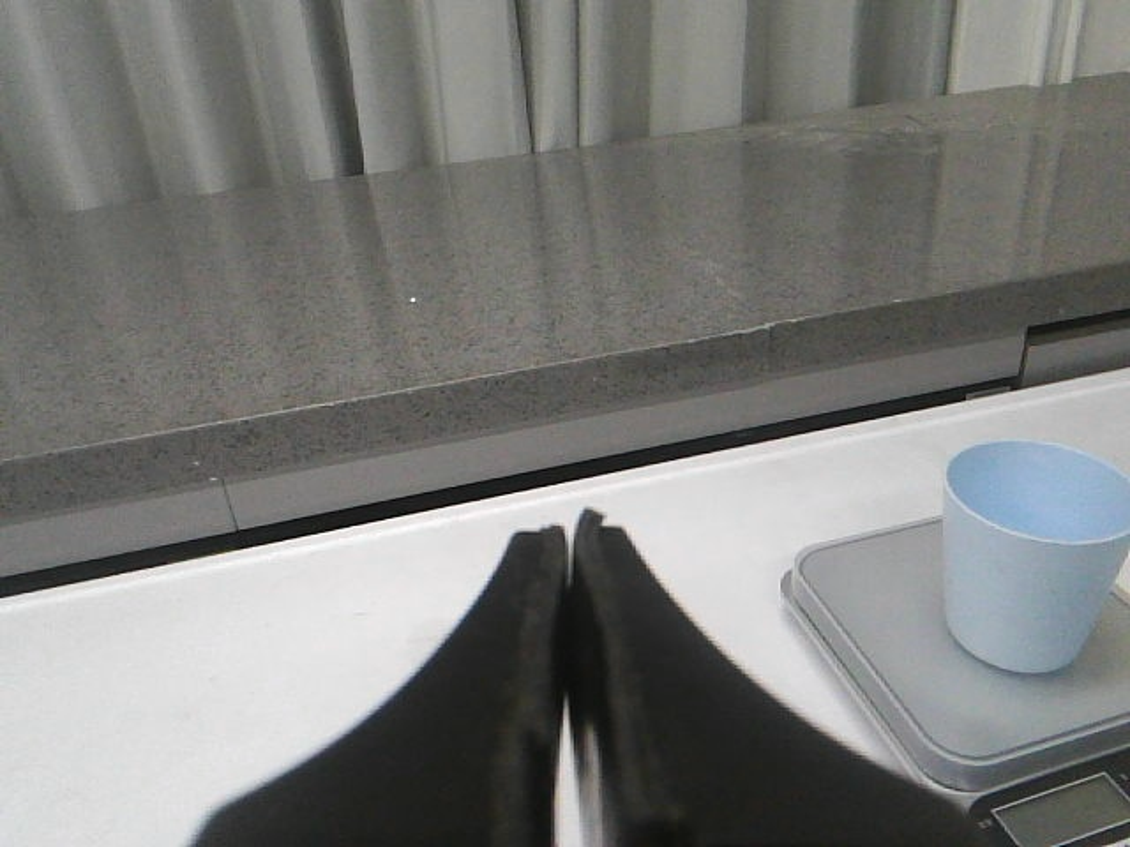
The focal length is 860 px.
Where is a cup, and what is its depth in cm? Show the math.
Pixel: (1033, 556)
Endpoints: (1036, 442), (1036, 673)
Apparent size = 673 - 442 = 231 px
True size ≈ 10.1 cm
Depth = focal length × true size / apparent size = 860 × 10.1 / 231 = 37.6 cm
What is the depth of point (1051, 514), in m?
0.394
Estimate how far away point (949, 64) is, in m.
1.224
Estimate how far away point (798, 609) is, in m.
0.456
